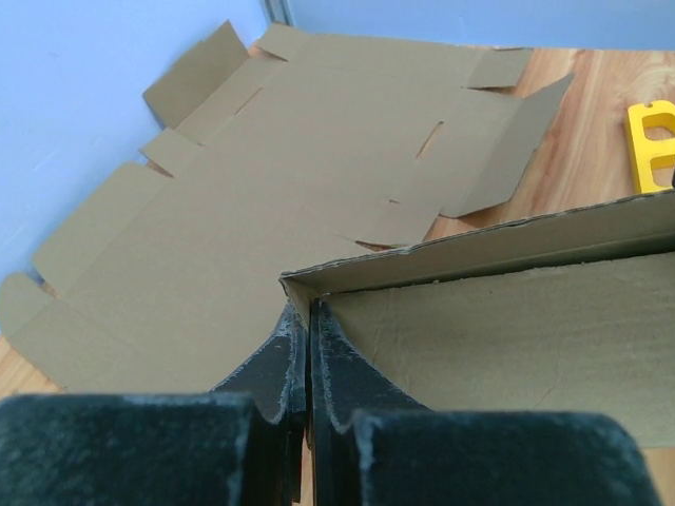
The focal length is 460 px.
### What's the range from the camera to the point at (467, 82) (inches)? Just the number.
20.5

### distance from camera to the point at (503, 22) (inches)? Just the number.
22.6

### Which is the closer of the two, the point at (547, 354) or the point at (3, 344)?
point at (547, 354)

### Between the point at (631, 76) and the point at (239, 312), what's the distance (inches)? Just the number.
18.1

### How far from the camera would you say the point at (239, 312) is (inches)? Just the number.
15.6

### Say how far the point at (596, 28) is from the point at (503, 22). (Unit: inches) Just the number.
4.1

### How far back from the lens is the point at (631, 76) (inches)? Just the number.
18.8

### Could you estimate how far the point at (596, 28) is from the camera (inches)? Just the number.
21.0

